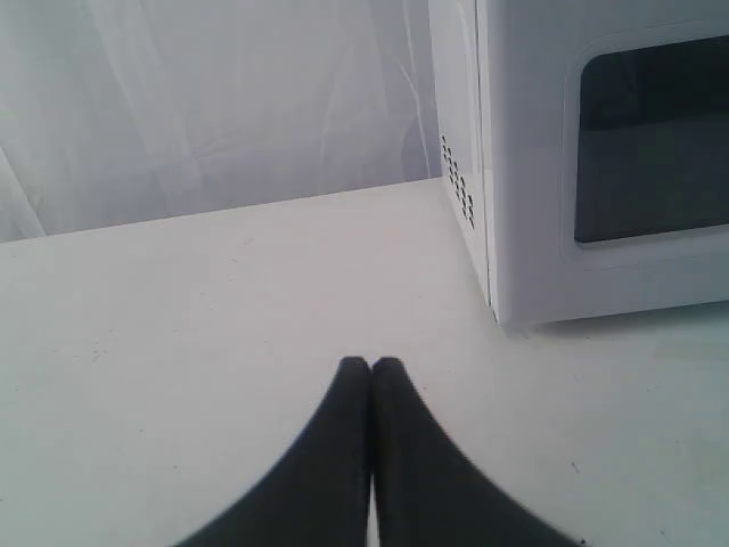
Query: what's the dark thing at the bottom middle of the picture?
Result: the gripper's fingers
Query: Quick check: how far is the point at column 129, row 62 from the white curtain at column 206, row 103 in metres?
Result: Approx. 0.083 m
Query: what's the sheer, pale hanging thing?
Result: a curtain
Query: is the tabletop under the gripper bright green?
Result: no, the tabletop is a plain whitish colour.
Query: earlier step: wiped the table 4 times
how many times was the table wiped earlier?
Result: it was wiped 4 times.
